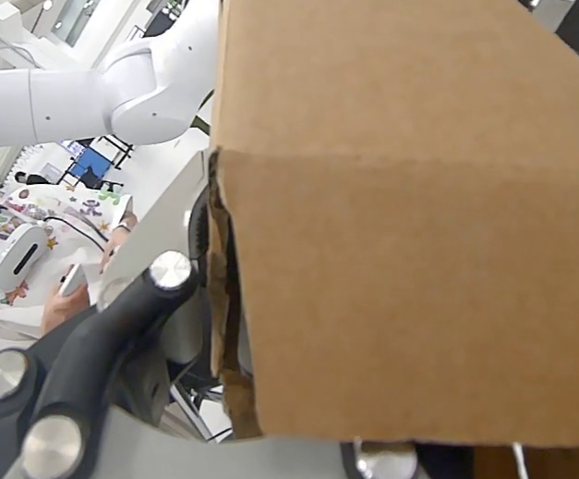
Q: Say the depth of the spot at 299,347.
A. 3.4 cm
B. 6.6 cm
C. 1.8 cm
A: B. 6.6 cm
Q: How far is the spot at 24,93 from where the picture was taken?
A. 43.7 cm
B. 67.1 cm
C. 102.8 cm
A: A. 43.7 cm
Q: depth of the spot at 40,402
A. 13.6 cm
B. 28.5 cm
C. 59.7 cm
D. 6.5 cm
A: D. 6.5 cm
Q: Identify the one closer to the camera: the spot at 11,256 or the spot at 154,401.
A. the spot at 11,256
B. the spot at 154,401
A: B. the spot at 154,401
